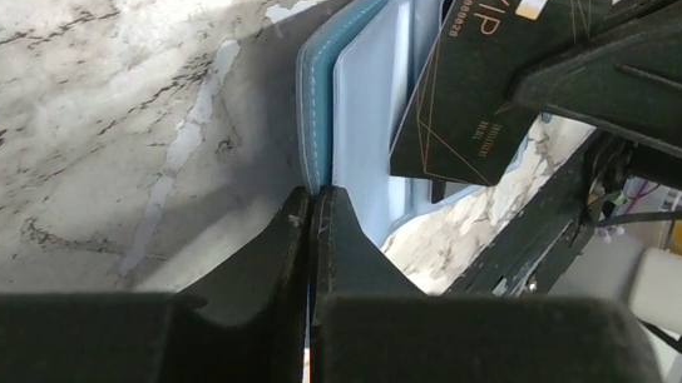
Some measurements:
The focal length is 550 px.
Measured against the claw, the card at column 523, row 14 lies right.
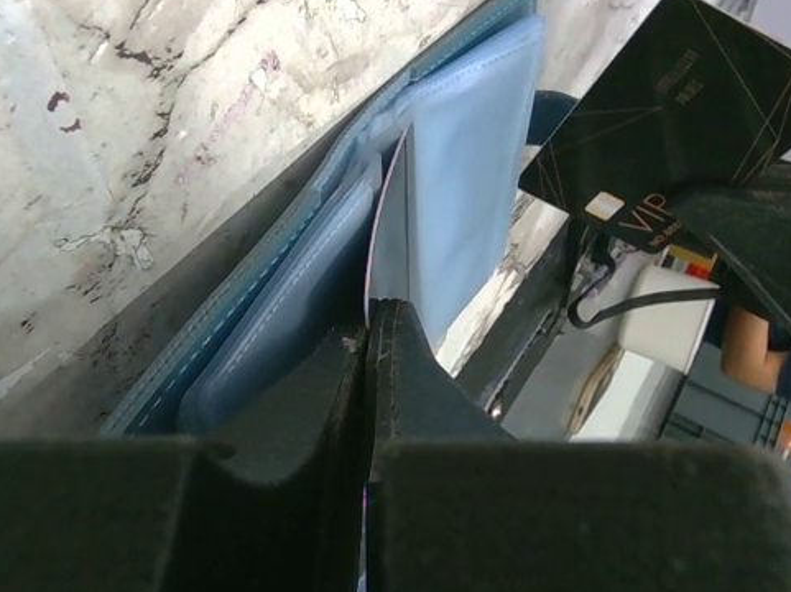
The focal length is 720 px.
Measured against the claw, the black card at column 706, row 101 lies right.
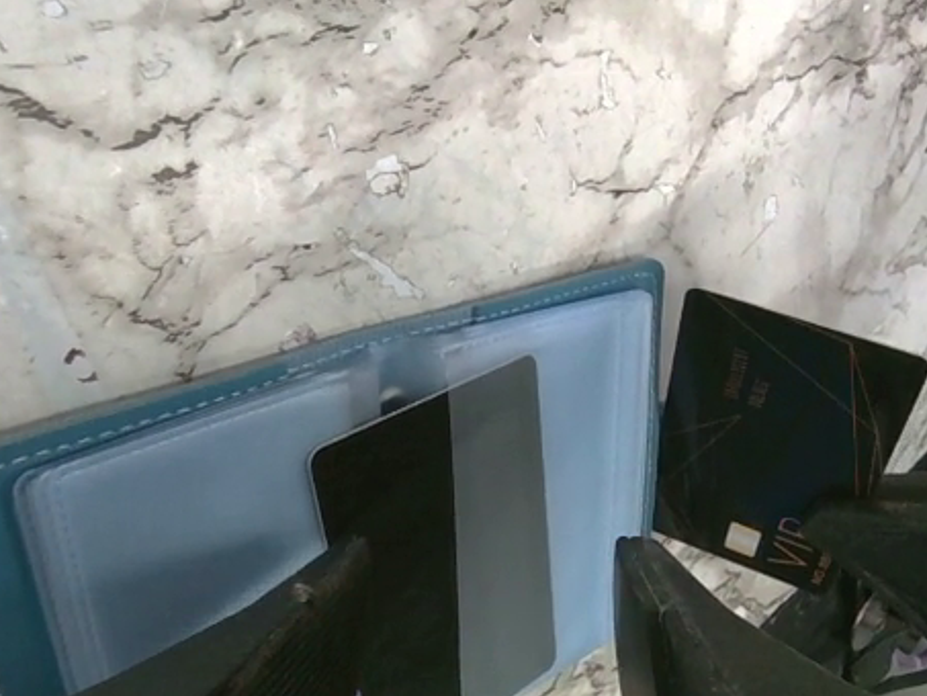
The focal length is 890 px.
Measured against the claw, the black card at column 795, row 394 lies right.
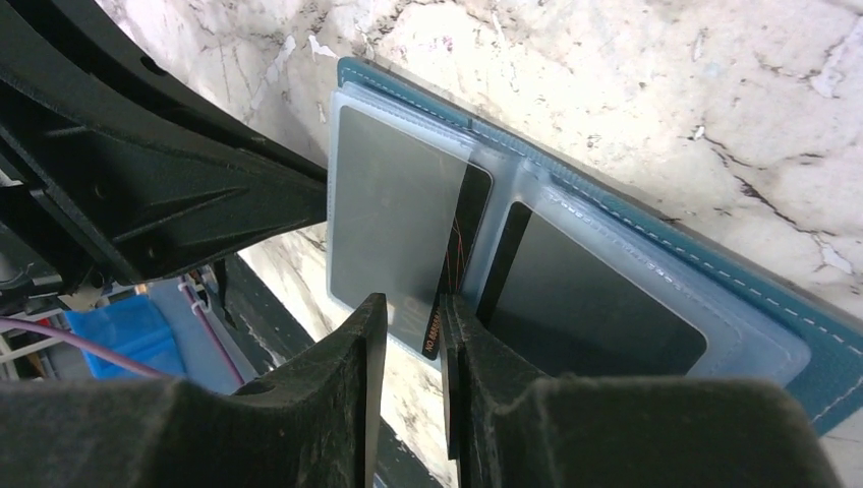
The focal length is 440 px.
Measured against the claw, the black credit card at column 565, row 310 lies right.
